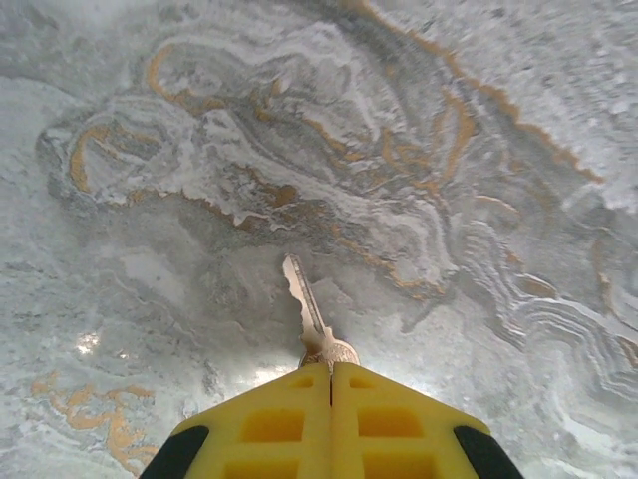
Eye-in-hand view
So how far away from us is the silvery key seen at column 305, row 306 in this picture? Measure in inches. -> Approx. 4.0in.
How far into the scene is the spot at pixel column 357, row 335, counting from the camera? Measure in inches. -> Approx. 4.3in.
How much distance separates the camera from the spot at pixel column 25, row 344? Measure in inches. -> Approx. 3.6in.
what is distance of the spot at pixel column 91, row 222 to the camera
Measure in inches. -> Approx. 3.5in.
